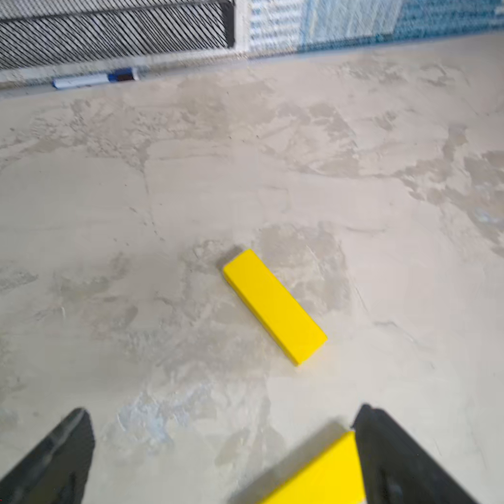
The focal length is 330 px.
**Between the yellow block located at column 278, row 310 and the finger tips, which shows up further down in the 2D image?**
The finger tips.

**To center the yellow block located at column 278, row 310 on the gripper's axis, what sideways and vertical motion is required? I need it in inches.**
1.3in to the right, then 2.8in down.

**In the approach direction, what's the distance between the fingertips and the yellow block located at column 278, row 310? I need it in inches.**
5.6in.

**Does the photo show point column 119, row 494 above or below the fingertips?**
Below.

